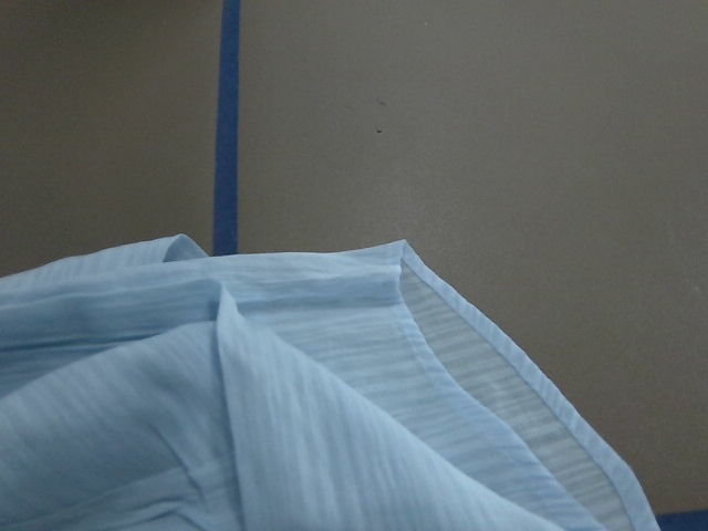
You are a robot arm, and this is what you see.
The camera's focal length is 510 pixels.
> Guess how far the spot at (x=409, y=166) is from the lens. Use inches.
Estimated at 9.7 inches.
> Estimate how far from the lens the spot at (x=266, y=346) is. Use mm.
172 millimeters, roughly.
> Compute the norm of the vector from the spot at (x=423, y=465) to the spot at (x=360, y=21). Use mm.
Just about 256 millimeters.
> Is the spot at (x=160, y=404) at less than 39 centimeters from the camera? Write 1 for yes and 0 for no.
1
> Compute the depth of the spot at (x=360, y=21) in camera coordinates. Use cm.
The spot at (x=360, y=21) sits about 30.5 centimeters away.
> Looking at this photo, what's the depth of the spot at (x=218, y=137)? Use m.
0.242 meters, roughly.
